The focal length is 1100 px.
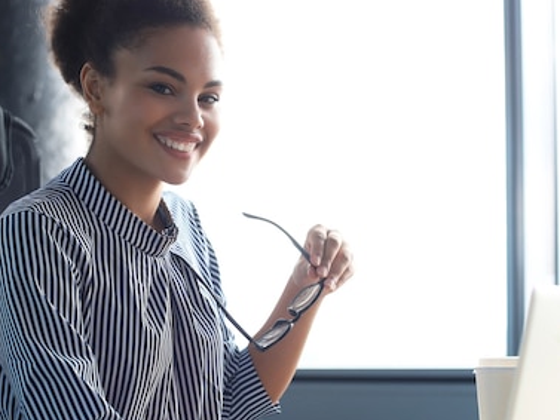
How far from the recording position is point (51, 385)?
1.33 m

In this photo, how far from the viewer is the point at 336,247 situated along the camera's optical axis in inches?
70.4

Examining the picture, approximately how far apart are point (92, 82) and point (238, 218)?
51.7 inches

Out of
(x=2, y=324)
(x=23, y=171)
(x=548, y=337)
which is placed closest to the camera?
(x=548, y=337)

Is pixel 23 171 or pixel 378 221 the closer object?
pixel 23 171

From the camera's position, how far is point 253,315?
10.0ft

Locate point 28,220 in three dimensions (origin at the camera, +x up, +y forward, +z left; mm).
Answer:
(-14, 1497, 344)

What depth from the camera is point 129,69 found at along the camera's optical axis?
69.4 inches

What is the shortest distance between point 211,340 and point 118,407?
0.24 m

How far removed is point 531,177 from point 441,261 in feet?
0.99

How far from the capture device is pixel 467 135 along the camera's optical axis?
2733mm

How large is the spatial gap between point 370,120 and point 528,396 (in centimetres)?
182

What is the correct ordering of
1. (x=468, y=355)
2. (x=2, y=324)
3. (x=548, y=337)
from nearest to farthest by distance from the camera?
(x=548, y=337) < (x=2, y=324) < (x=468, y=355)

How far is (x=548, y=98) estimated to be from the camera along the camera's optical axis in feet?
8.87

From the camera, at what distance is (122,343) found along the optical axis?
1.58 meters

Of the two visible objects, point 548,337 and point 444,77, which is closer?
point 548,337

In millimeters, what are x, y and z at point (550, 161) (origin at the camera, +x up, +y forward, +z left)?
(119, 2681, -656)

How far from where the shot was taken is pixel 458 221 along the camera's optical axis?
2.73m

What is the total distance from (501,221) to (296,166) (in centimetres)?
60

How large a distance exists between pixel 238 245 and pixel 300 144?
359 mm

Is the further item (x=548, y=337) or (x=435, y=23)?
(x=435, y=23)

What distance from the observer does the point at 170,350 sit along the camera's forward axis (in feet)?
5.47

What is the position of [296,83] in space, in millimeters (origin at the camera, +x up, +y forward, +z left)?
(343, 3001, -44)
